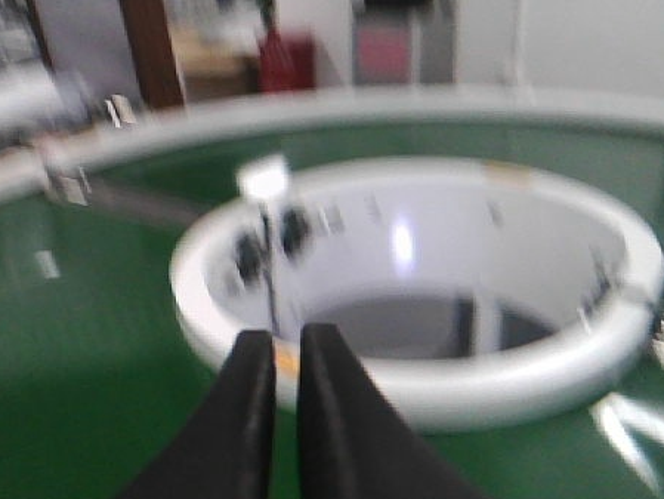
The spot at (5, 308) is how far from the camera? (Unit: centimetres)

92.2

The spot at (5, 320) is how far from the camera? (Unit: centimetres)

89.8

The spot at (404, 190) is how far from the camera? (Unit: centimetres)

122.7

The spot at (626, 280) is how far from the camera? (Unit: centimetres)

86.5

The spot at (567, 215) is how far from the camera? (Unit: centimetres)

109.3

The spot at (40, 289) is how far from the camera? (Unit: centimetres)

96.7

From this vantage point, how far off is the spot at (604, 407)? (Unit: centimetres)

72.1

